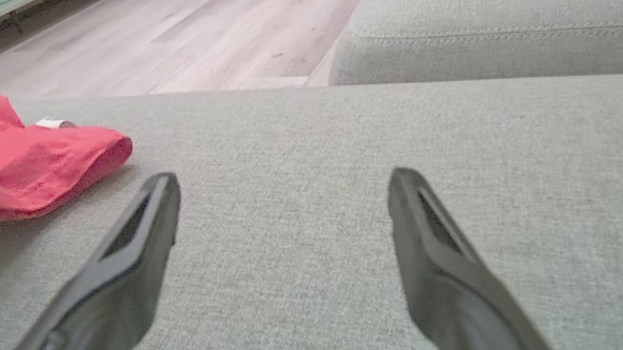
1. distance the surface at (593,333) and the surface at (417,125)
15.7 cm
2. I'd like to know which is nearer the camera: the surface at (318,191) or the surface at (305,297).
the surface at (305,297)
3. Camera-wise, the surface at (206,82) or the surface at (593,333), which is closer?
the surface at (593,333)
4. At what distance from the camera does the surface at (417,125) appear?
30.6 cm
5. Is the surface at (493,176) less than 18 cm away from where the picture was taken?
no
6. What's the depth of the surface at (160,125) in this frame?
37.3 cm
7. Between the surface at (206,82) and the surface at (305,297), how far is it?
126.3 cm
